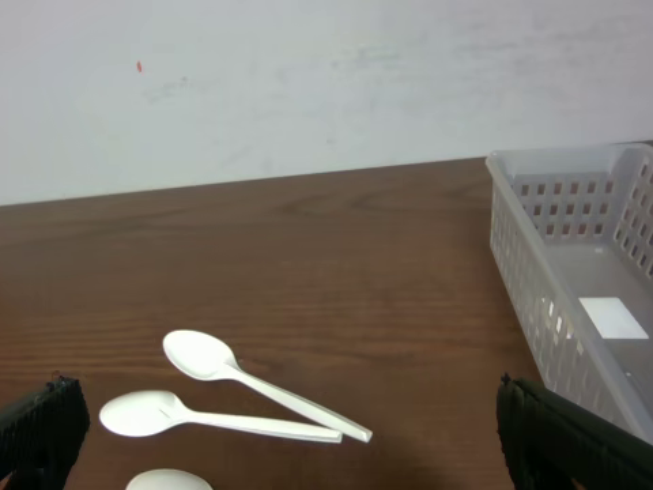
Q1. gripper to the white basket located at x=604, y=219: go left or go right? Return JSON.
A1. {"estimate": "right"}

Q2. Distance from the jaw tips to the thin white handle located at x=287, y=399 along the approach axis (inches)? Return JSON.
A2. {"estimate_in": 5.9}

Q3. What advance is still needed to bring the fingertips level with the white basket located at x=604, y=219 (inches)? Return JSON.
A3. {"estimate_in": 11.1}

